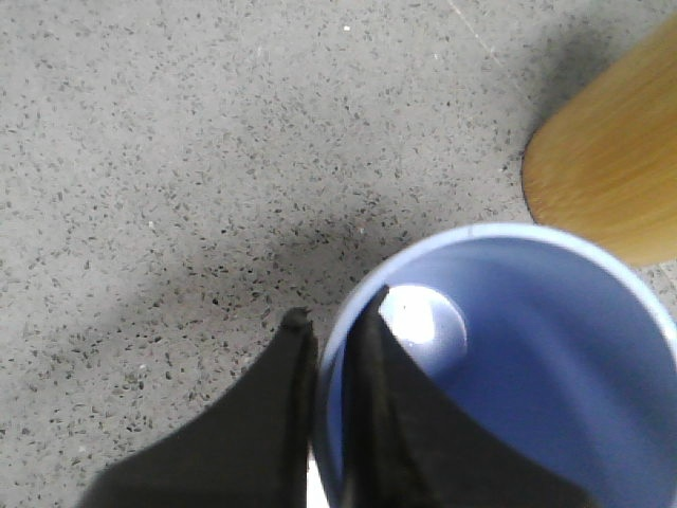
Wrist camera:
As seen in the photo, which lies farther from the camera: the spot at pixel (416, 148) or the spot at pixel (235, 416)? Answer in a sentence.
In terms of distance to the camera, between the spot at pixel (416, 148) and the spot at pixel (235, 416) the larger belongs to the spot at pixel (416, 148).
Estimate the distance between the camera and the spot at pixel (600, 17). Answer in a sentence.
From the viewpoint of this photo, the spot at pixel (600, 17) is 26.7cm away.
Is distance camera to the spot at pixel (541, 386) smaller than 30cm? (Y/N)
Y
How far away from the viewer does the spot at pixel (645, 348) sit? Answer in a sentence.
The z-distance from the camera to the spot at pixel (645, 348) is 12.0cm.
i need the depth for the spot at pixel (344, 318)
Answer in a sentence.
Looking through the camera, the spot at pixel (344, 318) is about 10.9cm away.
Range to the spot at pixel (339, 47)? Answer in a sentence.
The spot at pixel (339, 47) lies at roughly 24.7cm from the camera.
